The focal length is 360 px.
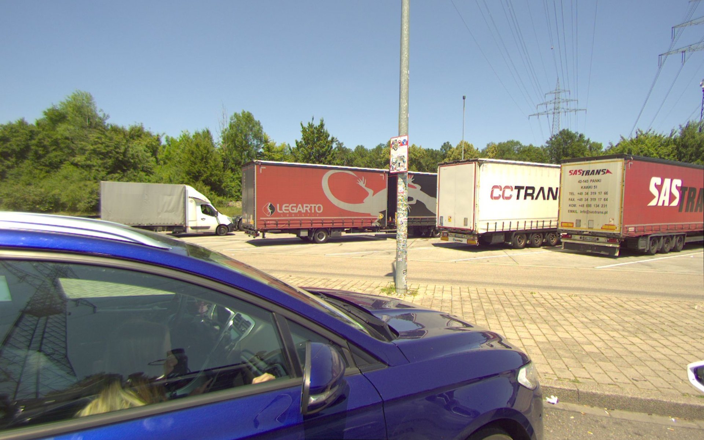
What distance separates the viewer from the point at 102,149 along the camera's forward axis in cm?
3635

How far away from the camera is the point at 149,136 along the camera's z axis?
43974mm

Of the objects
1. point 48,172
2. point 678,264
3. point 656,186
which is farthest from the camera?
point 48,172

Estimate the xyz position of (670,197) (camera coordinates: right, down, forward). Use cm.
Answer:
(1451, -112, 1657)

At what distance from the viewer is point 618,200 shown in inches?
557

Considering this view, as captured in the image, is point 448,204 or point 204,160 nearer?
point 448,204

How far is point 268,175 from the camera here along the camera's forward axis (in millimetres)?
17588

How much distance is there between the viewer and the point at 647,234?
15729 mm

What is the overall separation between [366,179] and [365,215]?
6.34ft

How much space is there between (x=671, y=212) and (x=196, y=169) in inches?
1459

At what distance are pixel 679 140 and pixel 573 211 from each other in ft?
103

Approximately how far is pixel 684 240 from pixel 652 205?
7894 millimetres

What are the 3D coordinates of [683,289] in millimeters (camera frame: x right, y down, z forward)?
(7215, 1403, 7914)

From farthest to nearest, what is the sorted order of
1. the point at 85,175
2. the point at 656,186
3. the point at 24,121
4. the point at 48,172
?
the point at 24,121, the point at 48,172, the point at 85,175, the point at 656,186

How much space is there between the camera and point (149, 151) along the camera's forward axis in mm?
39938

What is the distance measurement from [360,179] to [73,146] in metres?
41.5

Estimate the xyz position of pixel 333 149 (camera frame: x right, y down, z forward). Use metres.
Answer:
(-2.77, -9.01, 46.02)

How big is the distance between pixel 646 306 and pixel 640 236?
12.3 meters

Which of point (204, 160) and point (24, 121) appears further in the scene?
point (24, 121)

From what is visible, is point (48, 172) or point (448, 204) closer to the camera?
point (448, 204)

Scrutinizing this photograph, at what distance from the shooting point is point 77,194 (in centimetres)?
2885

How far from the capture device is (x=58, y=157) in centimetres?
4802

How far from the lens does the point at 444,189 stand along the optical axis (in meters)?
17.4
